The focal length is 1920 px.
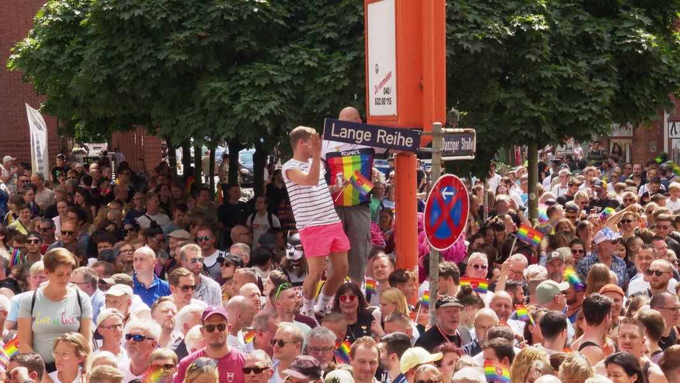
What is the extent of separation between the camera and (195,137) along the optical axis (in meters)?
27.2

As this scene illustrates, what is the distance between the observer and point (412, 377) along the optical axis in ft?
44.7

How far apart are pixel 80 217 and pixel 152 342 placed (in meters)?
13.3

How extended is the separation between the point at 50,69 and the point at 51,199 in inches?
288

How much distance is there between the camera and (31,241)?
25.4 metres

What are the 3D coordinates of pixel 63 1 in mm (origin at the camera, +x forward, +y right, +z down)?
(32100, -4619, -3166)

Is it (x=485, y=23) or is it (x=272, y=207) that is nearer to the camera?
(x=485, y=23)

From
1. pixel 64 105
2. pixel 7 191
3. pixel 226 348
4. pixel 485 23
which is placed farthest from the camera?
pixel 7 191

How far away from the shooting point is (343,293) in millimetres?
17736

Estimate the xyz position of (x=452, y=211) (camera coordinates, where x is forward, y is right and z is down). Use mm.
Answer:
(15324, 894, 160)

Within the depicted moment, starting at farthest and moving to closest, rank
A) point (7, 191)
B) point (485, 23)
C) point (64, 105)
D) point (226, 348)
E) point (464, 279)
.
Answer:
point (7, 191), point (64, 105), point (485, 23), point (464, 279), point (226, 348)

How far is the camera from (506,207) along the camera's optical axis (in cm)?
2882

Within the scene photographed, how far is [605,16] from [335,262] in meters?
12.6

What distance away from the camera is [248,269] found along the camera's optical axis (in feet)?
65.3

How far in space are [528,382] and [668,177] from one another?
30201mm

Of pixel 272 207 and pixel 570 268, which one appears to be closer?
pixel 570 268

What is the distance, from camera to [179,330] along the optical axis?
16.9 metres

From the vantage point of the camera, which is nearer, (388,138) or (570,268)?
(388,138)

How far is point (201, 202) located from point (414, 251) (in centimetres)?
1258

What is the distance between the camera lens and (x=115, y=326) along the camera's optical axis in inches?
614

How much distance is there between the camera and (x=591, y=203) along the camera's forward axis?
3394 centimetres

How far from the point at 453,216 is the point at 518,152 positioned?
55401 mm

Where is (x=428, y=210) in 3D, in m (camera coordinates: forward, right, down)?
(15.15, 0.70, 0.15)
